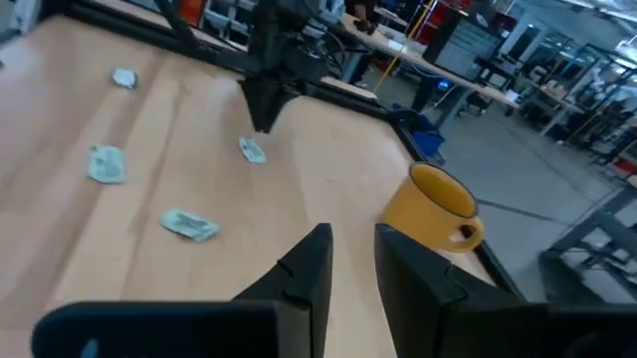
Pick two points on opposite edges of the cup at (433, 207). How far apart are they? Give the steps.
Real size ≈ 13.7 cm
Endpoints: (398, 188), (482, 235)
Size in the image = √((482 - 398)² + (235 - 188)²) = 96 px
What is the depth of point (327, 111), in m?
0.725
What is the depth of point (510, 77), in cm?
307.9
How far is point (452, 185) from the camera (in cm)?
48.5
